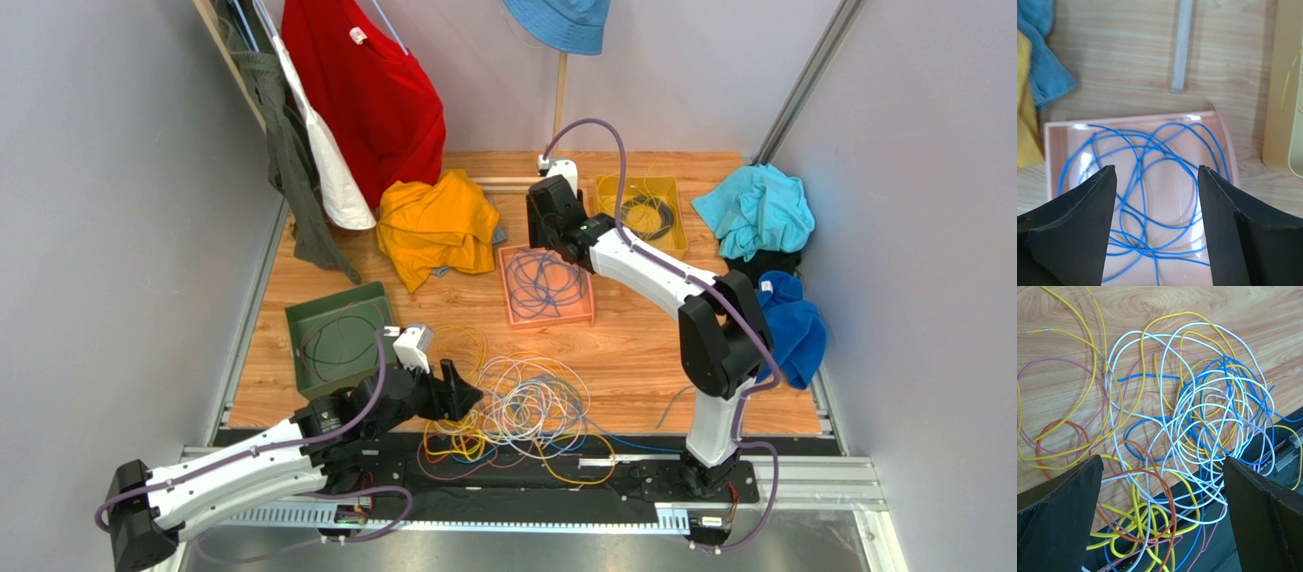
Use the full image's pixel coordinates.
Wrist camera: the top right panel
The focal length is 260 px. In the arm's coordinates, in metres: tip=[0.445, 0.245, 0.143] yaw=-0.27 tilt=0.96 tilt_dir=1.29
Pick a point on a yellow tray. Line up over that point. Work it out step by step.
Yellow tray: pixel (1282, 119)
Going straight down, the gripper lands at: (1157, 167)
Offset right in the picture ≈ 0.116 m
Offset up in the picture ≈ 0.043 m
Picture right, in the arm's axes = (cos(yaw), sin(yaw)) = (cos(-0.27), sin(-0.27)) = (0.964, -0.267)
Picture up, in the arm's axes = (-sin(yaw), cos(yaw)) = (0.267, 0.964)
Move = offset right · picture right + offset up · picture up = 0.116 · (0.964, -0.267) + 0.043 · (0.267, 0.964) = (0.123, 0.010) m
Goal = tip + move = (0.445, 0.245) + (0.123, 0.010) = (0.568, 0.255) m
Distance to move = √(0.123² + 0.010²) = 0.123 m
Already lined up (within 0.02 m)? 0.123 ≥ 0.02, so no
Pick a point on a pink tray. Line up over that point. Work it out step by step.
Pink tray: pixel (1048, 155)
Going straight down, the gripper lands at: (1157, 167)
Offset right in the picture ≈ -0.101 m
Offset up in the picture ≈ 0.013 m
Picture right, in the arm's axes = (cos(yaw), sin(yaw)) = (cos(-0.27), sin(-0.27)) = (0.964, -0.267)
Picture up, in the arm's axes = (-sin(yaw), cos(yaw)) = (0.267, 0.964)
Move = offset right · picture right + offset up · picture up = -0.101 · (0.964, -0.267) + 0.013 · (0.267, 0.964) = (-0.094, 0.039) m
Goal = tip + move = (0.445, 0.245) + (-0.094, 0.039) = (0.351, 0.284) m
Distance to move = √((-0.094)² + 0.039²) = 0.102 m
Already lined up (within 0.02 m)? 0.102 ≥ 0.02, so no
